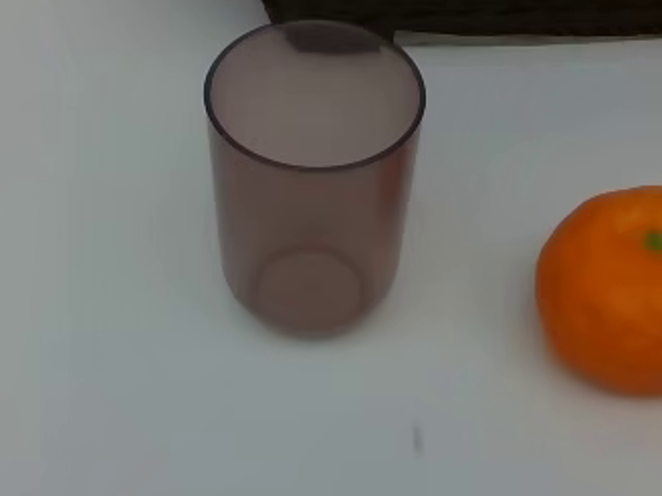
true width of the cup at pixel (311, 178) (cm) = 6.4
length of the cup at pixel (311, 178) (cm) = 11.2
